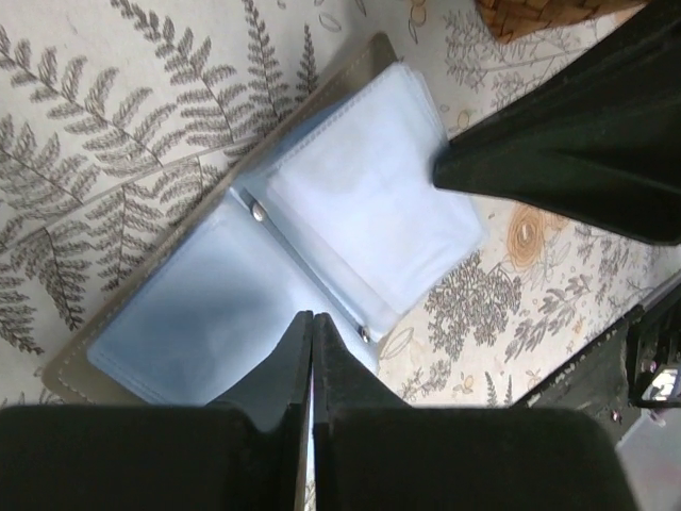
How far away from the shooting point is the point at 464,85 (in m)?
0.212

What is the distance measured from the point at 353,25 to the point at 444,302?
0.435ft

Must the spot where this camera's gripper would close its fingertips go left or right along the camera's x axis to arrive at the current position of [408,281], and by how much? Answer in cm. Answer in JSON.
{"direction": "right", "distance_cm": 3.5}

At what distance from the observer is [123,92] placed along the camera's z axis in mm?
124

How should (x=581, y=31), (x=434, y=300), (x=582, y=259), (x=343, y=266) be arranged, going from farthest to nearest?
(x=582, y=259)
(x=581, y=31)
(x=434, y=300)
(x=343, y=266)

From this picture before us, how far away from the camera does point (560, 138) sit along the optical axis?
138mm

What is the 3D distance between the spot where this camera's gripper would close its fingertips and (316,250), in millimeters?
24

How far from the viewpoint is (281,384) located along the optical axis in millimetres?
84

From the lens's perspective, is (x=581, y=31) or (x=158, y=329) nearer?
(x=158, y=329)

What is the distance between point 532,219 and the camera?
26.9 cm

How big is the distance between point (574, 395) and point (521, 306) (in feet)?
0.392

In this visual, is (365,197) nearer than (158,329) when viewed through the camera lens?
No

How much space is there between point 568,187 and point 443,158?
0.042m

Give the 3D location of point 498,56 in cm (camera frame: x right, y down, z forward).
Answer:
(7.6, -9.6, 22.4)

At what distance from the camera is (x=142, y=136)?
12.9 centimetres

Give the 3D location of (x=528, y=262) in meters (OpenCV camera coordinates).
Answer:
(0.110, 0.004, 0.274)

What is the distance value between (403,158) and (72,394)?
128 millimetres

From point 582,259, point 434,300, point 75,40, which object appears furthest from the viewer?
point 582,259

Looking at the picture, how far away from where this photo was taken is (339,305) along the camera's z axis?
0.174 m

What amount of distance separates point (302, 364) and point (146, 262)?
0.219ft

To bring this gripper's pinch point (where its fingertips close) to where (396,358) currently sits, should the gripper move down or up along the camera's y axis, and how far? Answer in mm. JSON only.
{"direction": "down", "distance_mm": 27}

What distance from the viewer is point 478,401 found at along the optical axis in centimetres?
26.4

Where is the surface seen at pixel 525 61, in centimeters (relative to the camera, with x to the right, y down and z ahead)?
(9.5, -10.0, 23.9)

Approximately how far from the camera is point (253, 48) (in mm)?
145

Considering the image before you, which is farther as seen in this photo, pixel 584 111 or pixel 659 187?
pixel 659 187

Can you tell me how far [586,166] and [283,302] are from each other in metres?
0.106

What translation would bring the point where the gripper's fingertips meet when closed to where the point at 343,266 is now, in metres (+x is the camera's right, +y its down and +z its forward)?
(0.010, -0.016, 0.016)
